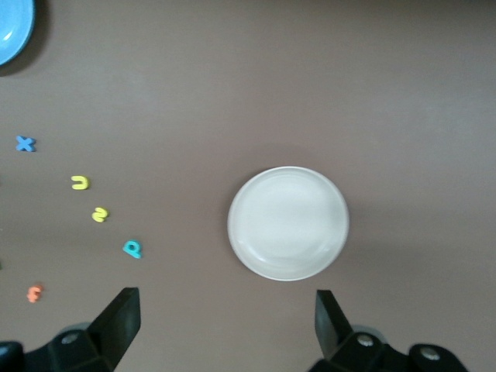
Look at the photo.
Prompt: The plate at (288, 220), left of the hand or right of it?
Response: Right.

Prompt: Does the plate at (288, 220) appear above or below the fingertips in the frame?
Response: Above.

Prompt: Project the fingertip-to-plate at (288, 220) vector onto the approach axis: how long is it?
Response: Around 35.0 cm.

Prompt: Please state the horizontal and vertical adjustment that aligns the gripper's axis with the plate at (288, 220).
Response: Right by 8.1 cm and down by 3.8 cm.

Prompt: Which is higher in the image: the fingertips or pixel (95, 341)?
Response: The fingertips.

